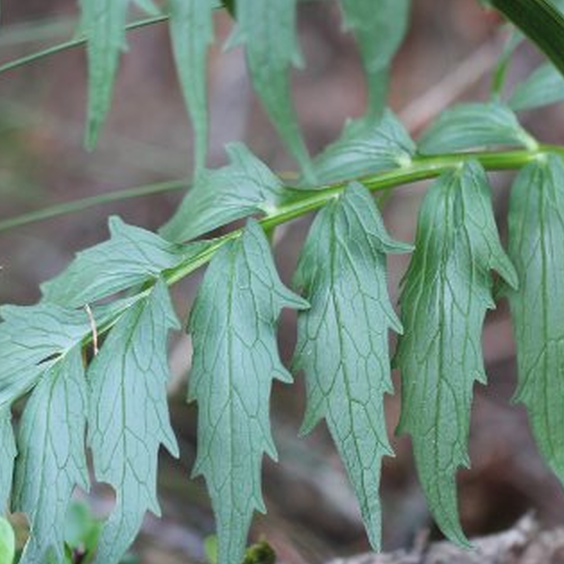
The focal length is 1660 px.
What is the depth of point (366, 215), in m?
0.266
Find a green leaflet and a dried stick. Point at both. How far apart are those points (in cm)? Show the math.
Green leaflet: pixel (446, 330), depth ~ 26.4 cm
Dried stick: pixel (484, 559), depth ~ 31.8 cm
Difference in the image plane ~ 4.7 cm
Depth difference = 31.8 - 26.4 = 5.4 cm
Distance = sqrt(difference in the image plane**2 + depth difference**2) = sqrt(4.7**2 + 5.4**2) = 7.2 cm
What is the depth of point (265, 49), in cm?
22.5
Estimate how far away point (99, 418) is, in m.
0.259
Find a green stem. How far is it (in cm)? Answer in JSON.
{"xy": [548, 40], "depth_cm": 27.8}
